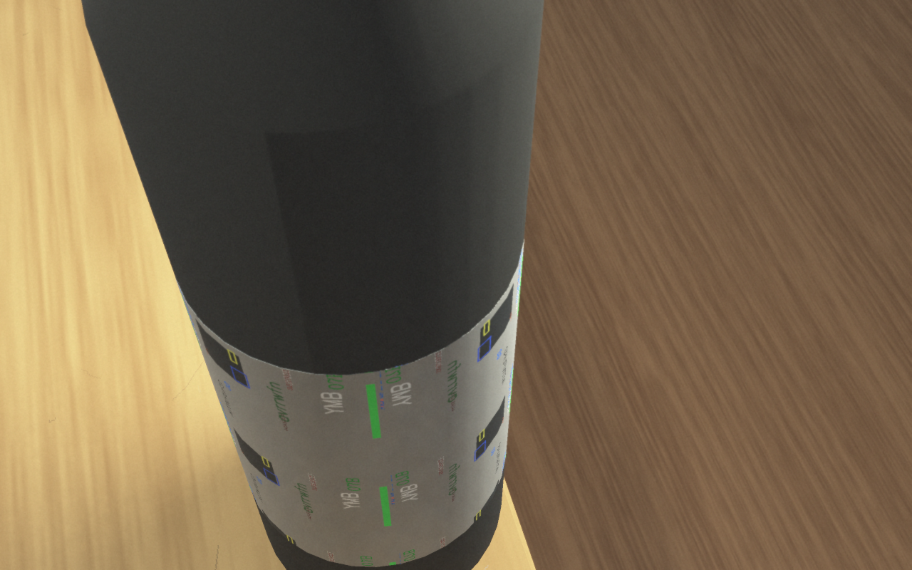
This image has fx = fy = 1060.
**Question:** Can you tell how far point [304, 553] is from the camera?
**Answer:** 33.8 centimeters

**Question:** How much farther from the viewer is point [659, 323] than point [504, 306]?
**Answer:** 116.0 centimeters

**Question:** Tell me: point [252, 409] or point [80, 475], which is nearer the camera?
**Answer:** Point [252, 409]

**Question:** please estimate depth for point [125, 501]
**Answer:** 38.8 centimeters

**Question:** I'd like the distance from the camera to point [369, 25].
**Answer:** 17.1 centimeters

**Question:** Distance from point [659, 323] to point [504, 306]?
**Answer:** 119.0 centimeters

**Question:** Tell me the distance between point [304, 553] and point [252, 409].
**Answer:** 9.0 centimeters

